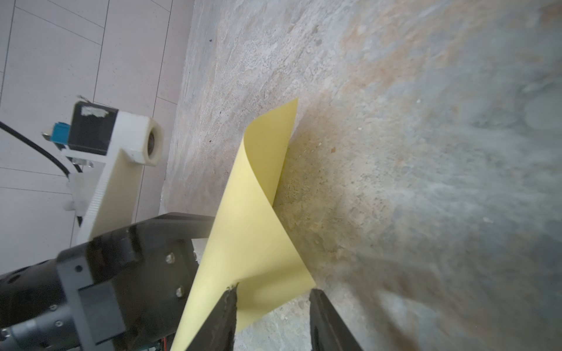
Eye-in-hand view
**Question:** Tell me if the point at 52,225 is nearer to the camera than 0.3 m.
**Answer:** no

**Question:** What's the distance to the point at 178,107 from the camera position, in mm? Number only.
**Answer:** 514

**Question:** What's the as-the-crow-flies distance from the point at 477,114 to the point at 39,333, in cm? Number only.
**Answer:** 24.9

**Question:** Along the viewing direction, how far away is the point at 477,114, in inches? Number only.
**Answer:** 3.1

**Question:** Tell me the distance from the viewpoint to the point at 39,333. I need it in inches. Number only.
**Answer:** 4.6

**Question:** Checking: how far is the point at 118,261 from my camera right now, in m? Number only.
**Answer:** 0.119

